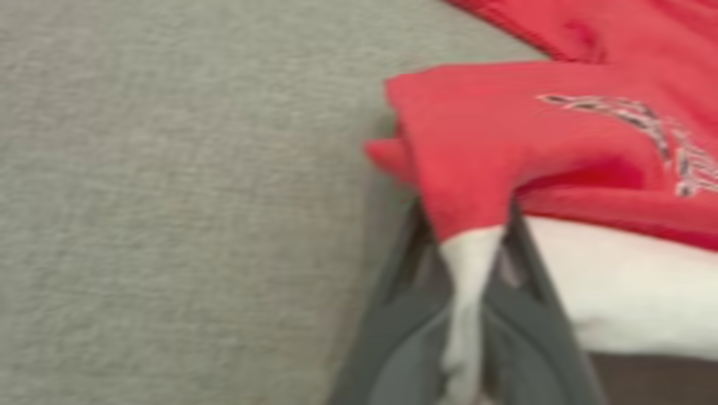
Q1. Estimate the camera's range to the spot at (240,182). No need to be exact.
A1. Roughly 18 cm.

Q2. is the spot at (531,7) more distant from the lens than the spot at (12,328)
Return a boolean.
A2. True

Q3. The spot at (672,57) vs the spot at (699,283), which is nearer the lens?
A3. The spot at (699,283).

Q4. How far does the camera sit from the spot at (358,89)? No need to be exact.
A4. Roughly 22 cm.

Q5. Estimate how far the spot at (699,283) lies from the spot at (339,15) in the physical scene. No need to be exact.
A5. Roughly 18 cm.

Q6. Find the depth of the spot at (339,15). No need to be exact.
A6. Roughly 25 cm.

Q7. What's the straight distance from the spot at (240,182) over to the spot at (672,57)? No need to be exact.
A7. Roughly 20 cm.

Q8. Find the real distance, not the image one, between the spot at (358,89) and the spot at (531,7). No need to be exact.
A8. Roughly 11 cm.

